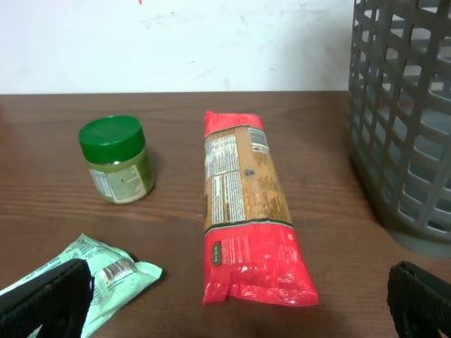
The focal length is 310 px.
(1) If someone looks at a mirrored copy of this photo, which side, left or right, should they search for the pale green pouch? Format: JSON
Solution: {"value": "right"}
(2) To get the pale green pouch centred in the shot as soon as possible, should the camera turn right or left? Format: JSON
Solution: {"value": "left"}
